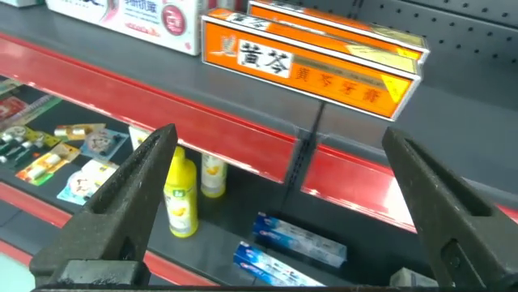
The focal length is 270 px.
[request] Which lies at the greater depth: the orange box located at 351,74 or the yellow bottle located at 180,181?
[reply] the yellow bottle
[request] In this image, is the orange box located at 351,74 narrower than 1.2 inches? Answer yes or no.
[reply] no
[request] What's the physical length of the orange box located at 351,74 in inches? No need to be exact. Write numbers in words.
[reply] eight inches
